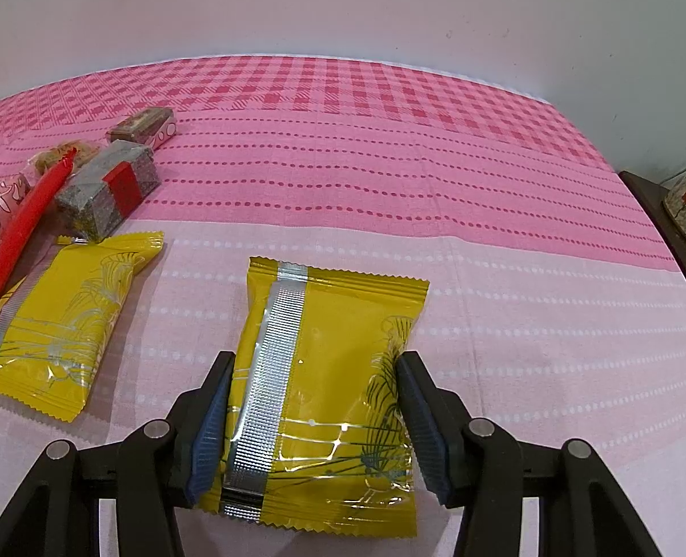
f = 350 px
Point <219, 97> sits 263 mm from the camera.
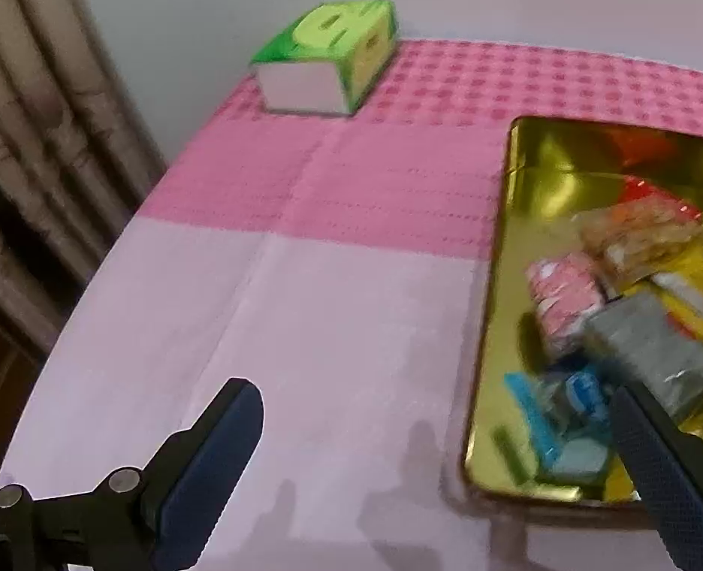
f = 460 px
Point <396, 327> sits 252 mm from the camera.
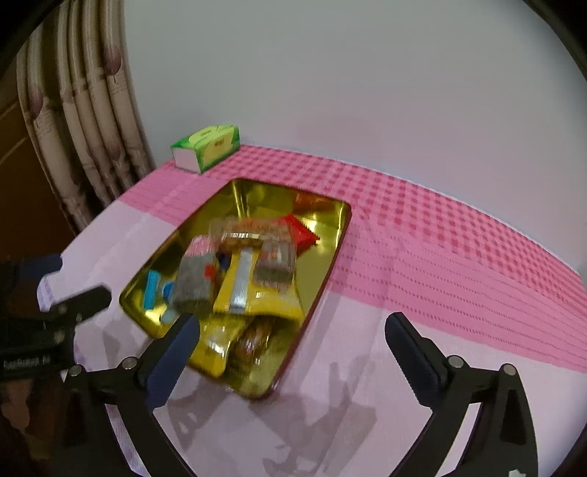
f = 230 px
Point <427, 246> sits 277 mm from the camera.
